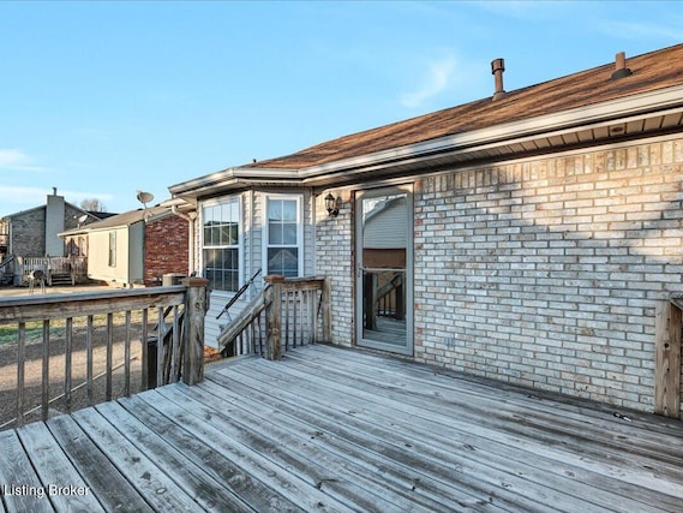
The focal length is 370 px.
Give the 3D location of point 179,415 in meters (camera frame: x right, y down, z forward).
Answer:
(-1.27, 1.24, 2.87)

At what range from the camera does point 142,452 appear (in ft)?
7.54

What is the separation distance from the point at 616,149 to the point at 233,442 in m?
3.90

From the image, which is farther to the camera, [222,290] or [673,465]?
[222,290]

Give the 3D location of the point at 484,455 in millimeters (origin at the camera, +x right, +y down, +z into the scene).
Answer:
(906, 1263, 2341)

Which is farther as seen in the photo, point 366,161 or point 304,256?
point 304,256

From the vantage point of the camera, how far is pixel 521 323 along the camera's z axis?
3.71m

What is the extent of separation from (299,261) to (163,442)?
347 cm

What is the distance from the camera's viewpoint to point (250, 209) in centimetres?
573

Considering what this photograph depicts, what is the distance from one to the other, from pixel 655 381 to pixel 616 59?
3698 millimetres

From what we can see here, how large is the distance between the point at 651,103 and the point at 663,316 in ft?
5.50

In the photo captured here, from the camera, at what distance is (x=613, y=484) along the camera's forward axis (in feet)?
6.72

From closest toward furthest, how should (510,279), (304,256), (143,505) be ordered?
(143,505)
(510,279)
(304,256)

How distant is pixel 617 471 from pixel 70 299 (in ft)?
12.7

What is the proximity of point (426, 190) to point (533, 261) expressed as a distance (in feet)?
4.67

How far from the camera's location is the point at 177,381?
12.0ft

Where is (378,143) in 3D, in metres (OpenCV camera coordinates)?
(0.55, -1.68, 5.47)

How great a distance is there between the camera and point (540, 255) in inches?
142

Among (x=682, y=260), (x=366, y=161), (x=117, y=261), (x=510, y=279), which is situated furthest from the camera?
(x=117, y=261)

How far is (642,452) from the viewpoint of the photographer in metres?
2.41

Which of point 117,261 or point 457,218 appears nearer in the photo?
point 457,218

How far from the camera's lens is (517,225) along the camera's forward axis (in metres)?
3.75

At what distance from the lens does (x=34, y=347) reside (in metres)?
7.90
